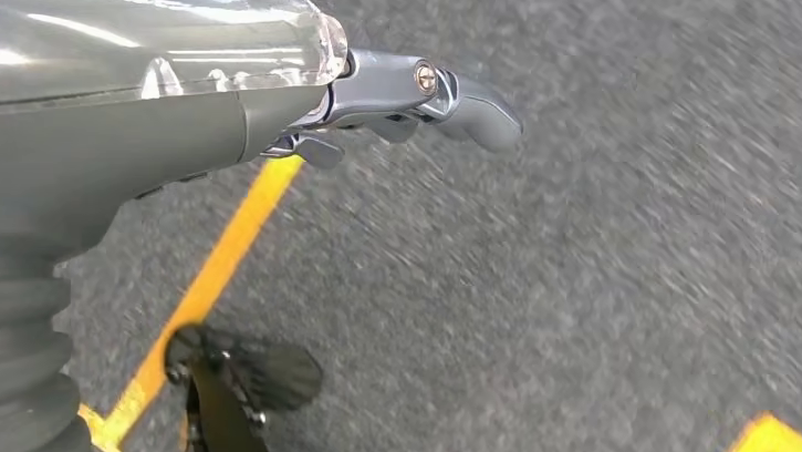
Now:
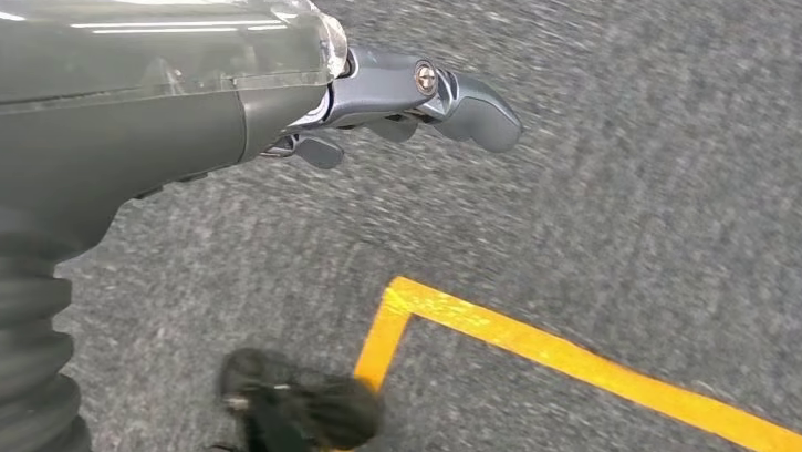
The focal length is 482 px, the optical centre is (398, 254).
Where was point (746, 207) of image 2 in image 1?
[689, 193]
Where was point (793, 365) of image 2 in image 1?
[732, 342]
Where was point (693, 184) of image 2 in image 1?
[640, 170]
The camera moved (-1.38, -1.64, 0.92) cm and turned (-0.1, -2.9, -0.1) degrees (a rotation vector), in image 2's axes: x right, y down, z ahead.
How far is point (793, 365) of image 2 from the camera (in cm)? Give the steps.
Same point in image 1: (732, 342)
Lens distortion: small
With the camera's turn undone = (732, 342) rotated by (0.1, 2.9, 0.1) degrees = (769, 345)
Shift in x = 769 - 793 = -24 px
Pixels from centre = 769 - 398 = 371 px
Depth = (focal length * move right - pixels from centre * move ahead) / shift = (482 * (-1.38) - 371 * 0.92) / (-24) = (-665.16 - 341.32) / (-24) = -1006.48 / (-24) = 41.9 cm
